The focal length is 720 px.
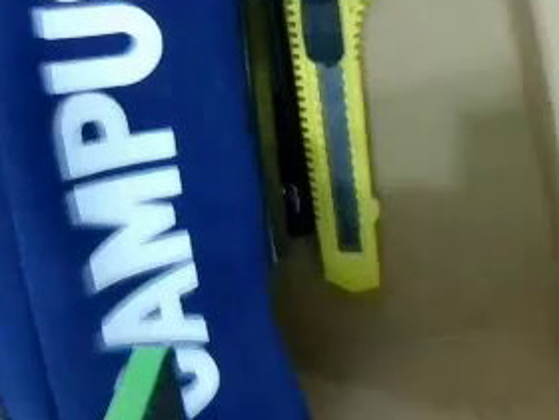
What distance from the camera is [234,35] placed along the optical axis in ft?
0.68

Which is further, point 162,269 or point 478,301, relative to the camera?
point 478,301

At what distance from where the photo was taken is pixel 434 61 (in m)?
0.25

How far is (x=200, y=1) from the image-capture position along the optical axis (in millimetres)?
202

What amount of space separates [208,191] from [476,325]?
0.445ft

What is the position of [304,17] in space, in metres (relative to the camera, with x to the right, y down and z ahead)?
(0.008, -0.068, 0.252)

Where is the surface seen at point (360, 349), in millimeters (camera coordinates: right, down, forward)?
(33, 59, 302)

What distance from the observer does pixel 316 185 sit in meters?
0.28

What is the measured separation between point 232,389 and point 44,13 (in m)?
0.13

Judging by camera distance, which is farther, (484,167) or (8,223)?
(484,167)

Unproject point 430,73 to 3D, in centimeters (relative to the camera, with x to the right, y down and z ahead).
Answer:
(5.4, -4.9, 25.4)

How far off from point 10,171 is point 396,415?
6.12 inches

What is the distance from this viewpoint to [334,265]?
0.949 feet

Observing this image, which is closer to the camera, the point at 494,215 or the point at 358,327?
the point at 494,215

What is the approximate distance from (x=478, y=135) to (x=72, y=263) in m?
0.15

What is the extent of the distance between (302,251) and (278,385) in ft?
0.24

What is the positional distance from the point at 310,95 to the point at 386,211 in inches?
2.15

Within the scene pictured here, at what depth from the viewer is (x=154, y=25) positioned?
0.20 meters

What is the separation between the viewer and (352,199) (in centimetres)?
27.5

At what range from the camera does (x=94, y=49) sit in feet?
0.64

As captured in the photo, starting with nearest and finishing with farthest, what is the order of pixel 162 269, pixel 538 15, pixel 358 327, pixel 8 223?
pixel 538 15 → pixel 8 223 → pixel 162 269 → pixel 358 327

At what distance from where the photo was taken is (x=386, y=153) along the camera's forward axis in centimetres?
27.0

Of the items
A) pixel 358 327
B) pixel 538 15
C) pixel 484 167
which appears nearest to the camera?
pixel 538 15
